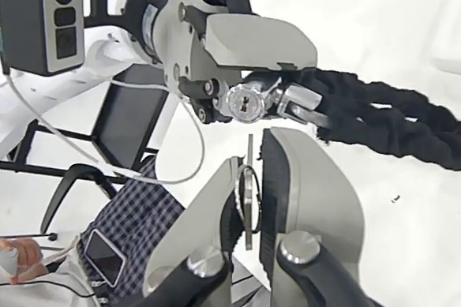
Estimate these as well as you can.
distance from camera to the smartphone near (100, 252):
89.2 centimetres.
